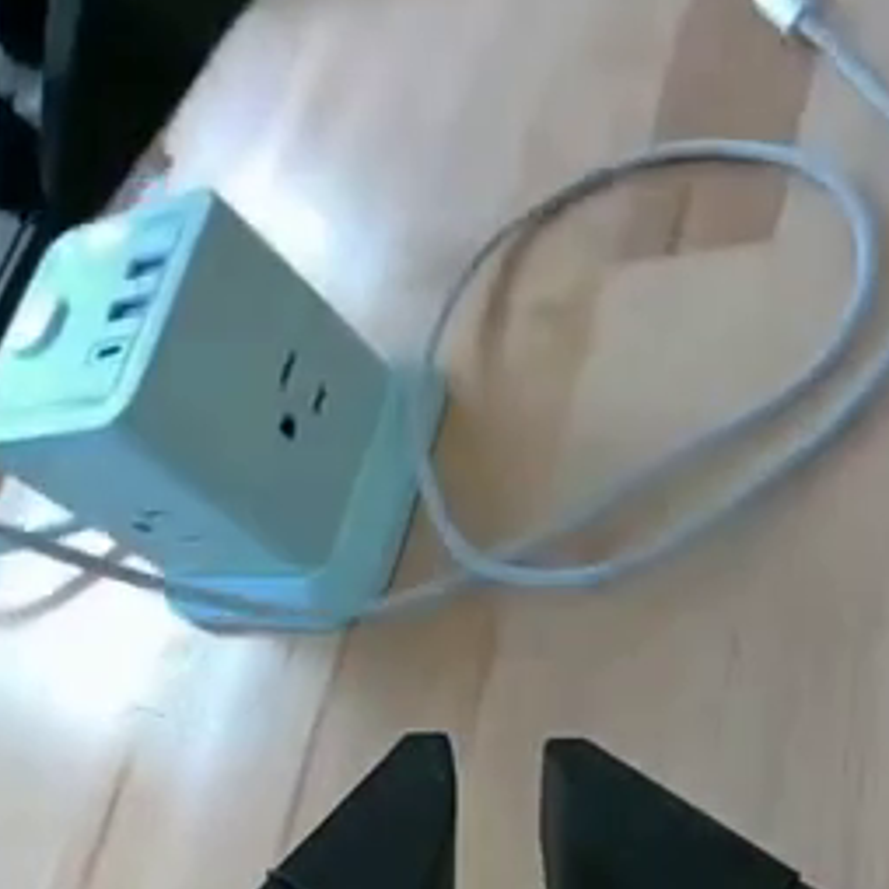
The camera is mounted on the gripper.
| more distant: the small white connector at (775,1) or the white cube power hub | the small white connector |
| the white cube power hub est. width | 110 mm |
